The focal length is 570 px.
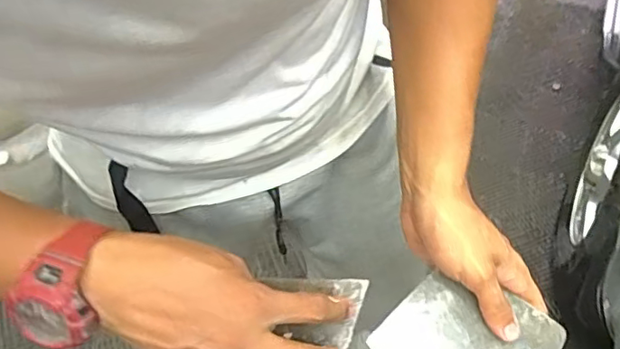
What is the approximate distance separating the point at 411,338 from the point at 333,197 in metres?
0.250

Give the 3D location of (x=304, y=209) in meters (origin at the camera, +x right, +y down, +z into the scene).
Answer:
(-0.002, 0.042, 0.662)

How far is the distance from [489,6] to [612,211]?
715 millimetres

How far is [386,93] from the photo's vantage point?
0.639 metres

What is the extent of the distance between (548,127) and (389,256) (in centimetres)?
124.7

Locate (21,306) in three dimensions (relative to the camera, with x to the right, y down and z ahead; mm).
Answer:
(-170, 81, 366)

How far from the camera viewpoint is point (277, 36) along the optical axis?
1.300 feet

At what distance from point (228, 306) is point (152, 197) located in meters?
0.272

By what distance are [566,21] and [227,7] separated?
7.251ft

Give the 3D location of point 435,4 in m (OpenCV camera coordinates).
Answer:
(0.097, -0.127, 0.430)

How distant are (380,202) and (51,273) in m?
0.398

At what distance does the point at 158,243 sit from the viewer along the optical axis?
386 millimetres

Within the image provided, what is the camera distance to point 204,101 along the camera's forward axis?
43.4 centimetres

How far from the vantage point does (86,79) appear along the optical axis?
34.2 cm

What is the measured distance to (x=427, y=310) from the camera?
440 millimetres

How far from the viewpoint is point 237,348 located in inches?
14.47

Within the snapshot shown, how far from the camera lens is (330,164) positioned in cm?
62.8

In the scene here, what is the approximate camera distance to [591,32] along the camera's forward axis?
6.842ft
